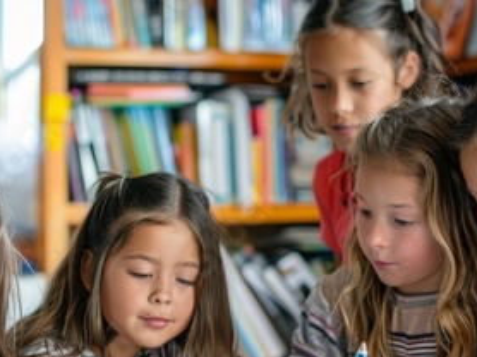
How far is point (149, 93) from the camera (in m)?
2.965
